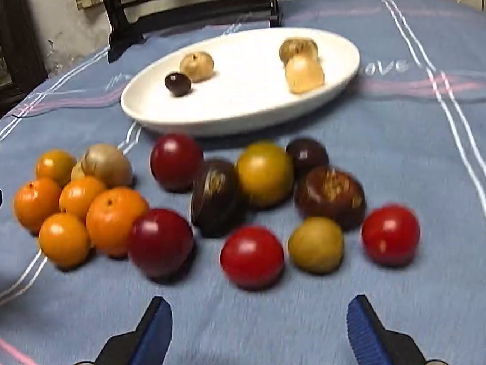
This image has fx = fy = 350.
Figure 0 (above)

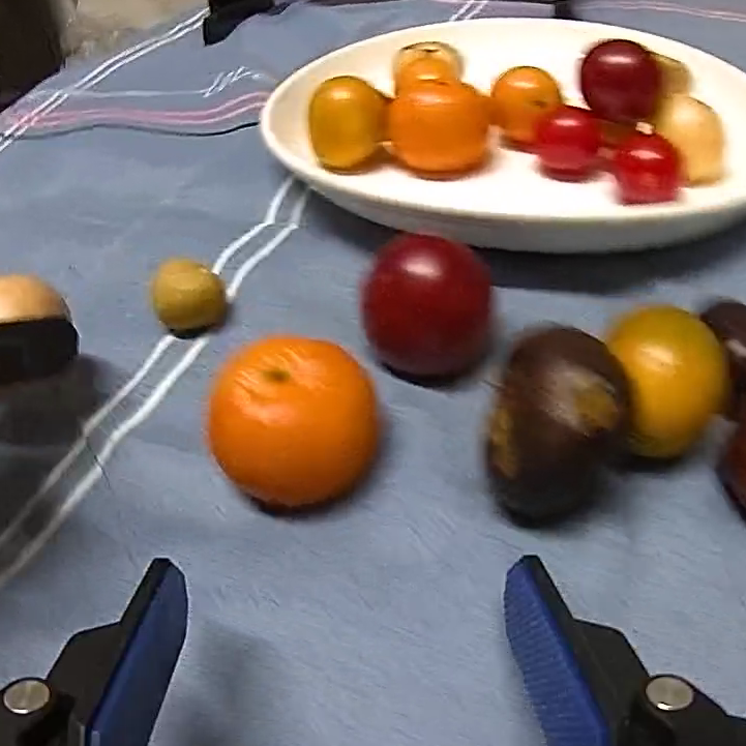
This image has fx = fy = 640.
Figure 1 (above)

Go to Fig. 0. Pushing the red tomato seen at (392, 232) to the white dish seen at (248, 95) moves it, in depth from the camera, farther
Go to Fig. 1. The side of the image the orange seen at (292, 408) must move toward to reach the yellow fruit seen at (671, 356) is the right.
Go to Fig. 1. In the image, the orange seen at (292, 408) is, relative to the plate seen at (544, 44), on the left.
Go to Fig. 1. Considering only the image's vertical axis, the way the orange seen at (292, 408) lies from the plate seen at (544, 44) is down.
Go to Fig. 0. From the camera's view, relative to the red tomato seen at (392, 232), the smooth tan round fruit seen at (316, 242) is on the left.
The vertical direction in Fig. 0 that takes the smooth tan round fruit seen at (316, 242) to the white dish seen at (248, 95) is up.
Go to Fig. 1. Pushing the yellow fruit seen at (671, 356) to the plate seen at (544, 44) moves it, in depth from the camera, farther
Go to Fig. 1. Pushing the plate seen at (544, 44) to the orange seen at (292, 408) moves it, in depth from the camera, closer
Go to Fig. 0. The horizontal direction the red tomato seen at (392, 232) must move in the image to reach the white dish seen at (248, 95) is left.
